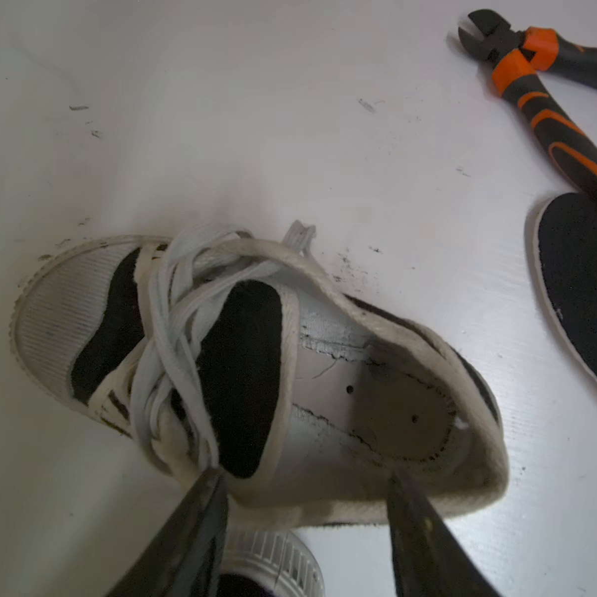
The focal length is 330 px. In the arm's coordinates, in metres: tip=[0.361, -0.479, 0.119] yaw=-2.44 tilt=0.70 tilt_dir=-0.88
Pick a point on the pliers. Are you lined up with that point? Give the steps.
Pliers: pixel (526, 60)
Spot straight below the gripper: (305, 435)
Error right in the image ≈ 0.142 m
Error up in the image ≈ 0.215 m
Image right, in the arm's axes = (cos(yaw), sin(yaw)) = (cos(-2.44), sin(-2.44)) = (-0.764, -0.645)
Image up, in the arm's axes = (-sin(yaw), cos(yaw)) = (0.645, -0.764)
Move = error right × image right + error up × image up = 0.142 × (-0.764, -0.645) + 0.215 × (0.645, -0.764) = (0.030, -0.256) m
New position = tip + move = (0.361, -0.479) + (0.030, -0.256) = (0.391, -0.735) m
Distance to move = √(0.030² + (-0.256)²) = 0.258 m
Lined up (within 0.02 m)? 0.258 ≥ 0.02, so no
